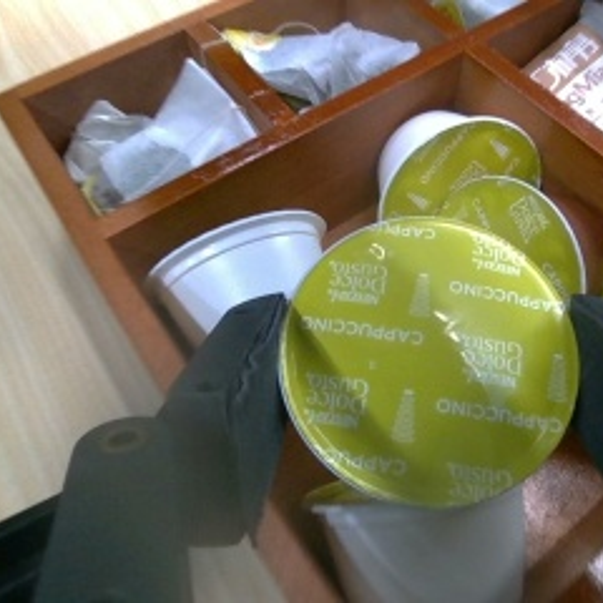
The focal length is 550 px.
The estimated width of the round yellow-green foil-topped coffee capsule at x=428, y=355 is 1.9 inches.
Comparing the round yellow-green foil-topped coffee capsule at x=428, y=355 and the wooden box, the more distant object is the wooden box.
